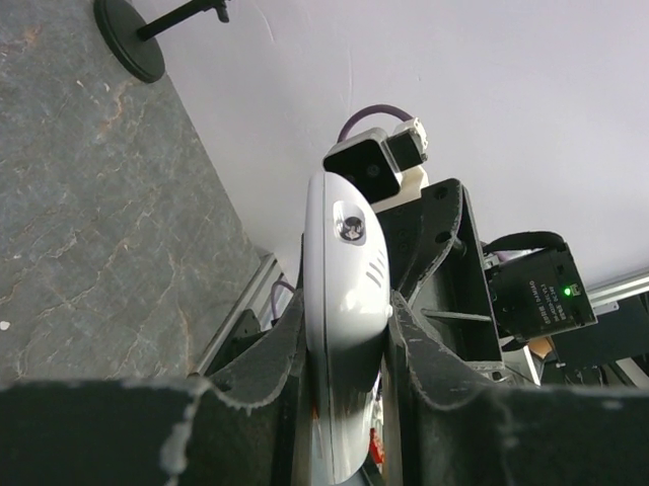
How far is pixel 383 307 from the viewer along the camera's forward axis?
0.11 m

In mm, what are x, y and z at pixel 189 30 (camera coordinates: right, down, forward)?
(-221, -349, 732)

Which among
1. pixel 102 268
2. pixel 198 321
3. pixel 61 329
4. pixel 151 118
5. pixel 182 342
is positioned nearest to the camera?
pixel 61 329

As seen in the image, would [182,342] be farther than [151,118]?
No

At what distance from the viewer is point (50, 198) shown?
15.52 inches

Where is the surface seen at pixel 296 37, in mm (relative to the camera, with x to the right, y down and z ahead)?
(-45, -336, 718)

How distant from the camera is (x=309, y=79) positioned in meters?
0.74

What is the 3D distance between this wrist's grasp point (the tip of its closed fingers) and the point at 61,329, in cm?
30.4

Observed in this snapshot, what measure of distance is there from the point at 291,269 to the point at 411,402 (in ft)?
2.67

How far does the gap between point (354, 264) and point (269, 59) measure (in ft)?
2.33

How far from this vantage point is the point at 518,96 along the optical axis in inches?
27.72

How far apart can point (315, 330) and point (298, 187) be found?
71.1 cm

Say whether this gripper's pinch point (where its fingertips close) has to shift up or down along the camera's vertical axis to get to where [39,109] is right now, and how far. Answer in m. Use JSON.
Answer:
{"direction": "up", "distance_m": 0.142}

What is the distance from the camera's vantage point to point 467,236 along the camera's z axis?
22.2 cm

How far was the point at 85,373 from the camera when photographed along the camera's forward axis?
0.36m

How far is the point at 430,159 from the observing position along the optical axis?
29.82 inches

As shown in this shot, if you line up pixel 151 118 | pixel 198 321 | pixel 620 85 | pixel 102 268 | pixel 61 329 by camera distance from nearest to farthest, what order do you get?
pixel 61 329 → pixel 102 268 → pixel 198 321 → pixel 151 118 → pixel 620 85

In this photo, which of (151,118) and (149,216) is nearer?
(149,216)

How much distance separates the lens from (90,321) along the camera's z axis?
1.272 ft

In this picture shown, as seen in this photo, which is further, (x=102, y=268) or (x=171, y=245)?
(x=171, y=245)

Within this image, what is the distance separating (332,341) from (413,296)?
79 mm

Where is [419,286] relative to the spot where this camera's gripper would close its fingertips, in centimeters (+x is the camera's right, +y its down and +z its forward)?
(3.0, -0.2, 3.1)

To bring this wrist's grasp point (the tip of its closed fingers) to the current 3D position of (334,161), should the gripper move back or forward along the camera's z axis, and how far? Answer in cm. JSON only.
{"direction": "forward", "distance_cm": 13.5}

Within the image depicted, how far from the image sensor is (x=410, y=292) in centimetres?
17.4

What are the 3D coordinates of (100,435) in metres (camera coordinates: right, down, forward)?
(-0.016, 0.014, 0.032)

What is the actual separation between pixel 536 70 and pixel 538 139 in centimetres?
11.3

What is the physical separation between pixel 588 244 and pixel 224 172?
675mm
